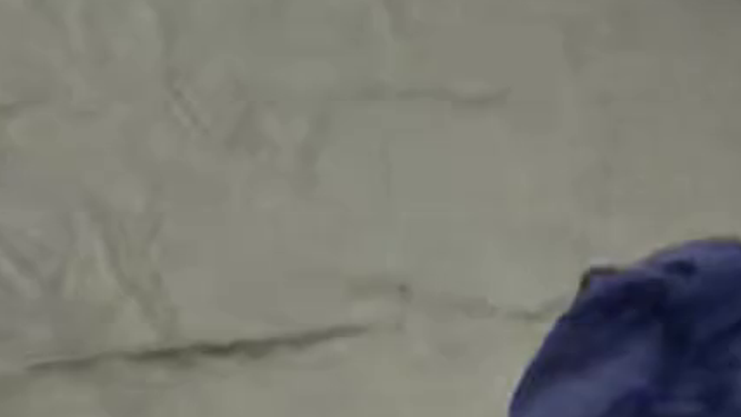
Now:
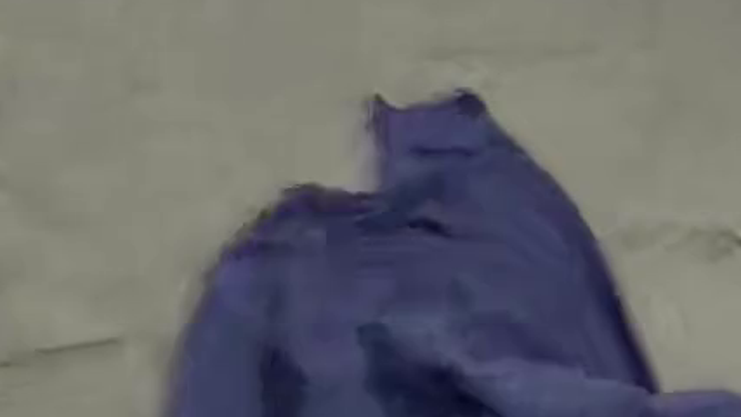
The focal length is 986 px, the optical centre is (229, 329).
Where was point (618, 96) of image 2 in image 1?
[547, 157]
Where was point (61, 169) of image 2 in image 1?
out of view
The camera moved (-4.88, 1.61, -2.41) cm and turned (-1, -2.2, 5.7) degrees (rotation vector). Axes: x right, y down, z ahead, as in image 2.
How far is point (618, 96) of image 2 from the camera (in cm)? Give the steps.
Same point in image 1: (547, 157)
Lens distortion: too large to triangulate
Depth ≈ 65.3 cm
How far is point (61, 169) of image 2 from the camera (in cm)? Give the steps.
Same point in image 1: out of view, so can't triangulate
Depth ≈ 53.7 cm
